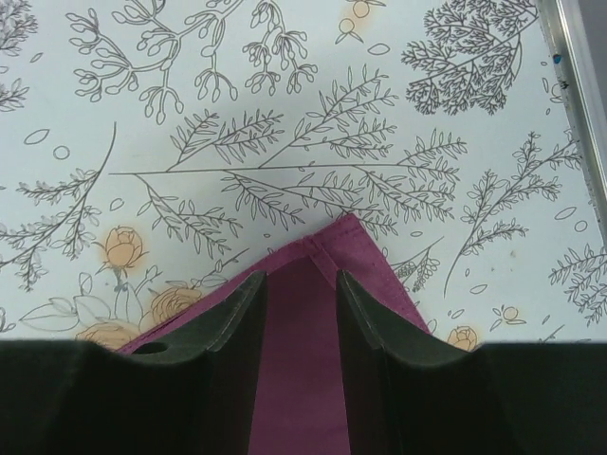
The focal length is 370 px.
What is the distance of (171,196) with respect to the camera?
0.539 ft

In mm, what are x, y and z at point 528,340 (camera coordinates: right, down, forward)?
(122, 59, 200)

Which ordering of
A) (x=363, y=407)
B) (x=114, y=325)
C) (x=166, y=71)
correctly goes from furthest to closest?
(x=114, y=325)
(x=166, y=71)
(x=363, y=407)

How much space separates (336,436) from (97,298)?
138 mm

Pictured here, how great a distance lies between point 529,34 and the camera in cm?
16.2

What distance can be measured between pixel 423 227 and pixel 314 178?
2.24 inches

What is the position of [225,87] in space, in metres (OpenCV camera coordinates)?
(-0.033, -0.061, 0.157)

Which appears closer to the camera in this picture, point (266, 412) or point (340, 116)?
point (340, 116)

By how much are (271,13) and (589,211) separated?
0.176 meters

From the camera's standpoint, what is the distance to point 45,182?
0.159 metres

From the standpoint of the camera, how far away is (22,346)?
0.112ft

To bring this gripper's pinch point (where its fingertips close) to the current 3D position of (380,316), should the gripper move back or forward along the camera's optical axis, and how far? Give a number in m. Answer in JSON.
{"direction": "back", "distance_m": 0.054}

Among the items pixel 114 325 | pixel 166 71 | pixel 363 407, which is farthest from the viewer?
pixel 114 325

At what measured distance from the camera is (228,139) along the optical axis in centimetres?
16.1

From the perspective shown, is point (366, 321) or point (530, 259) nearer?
point (366, 321)

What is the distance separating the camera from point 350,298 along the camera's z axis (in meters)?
0.110

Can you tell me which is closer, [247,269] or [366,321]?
[366,321]

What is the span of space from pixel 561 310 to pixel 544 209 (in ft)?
0.184

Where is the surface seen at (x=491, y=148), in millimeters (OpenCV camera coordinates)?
(87, -39, 171)

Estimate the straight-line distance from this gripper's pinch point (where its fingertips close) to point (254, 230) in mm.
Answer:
36

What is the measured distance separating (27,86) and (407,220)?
172 millimetres

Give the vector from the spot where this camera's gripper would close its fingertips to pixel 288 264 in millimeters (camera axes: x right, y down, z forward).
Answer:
(-6, -4, 22)

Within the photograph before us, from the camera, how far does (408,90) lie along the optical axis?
16.3 cm

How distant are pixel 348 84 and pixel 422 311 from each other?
0.372 feet

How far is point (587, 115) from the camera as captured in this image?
0.175m

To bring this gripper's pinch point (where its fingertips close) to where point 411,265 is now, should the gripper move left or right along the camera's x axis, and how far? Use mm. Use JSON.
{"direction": "right", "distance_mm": 53}

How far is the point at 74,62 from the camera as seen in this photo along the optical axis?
150mm
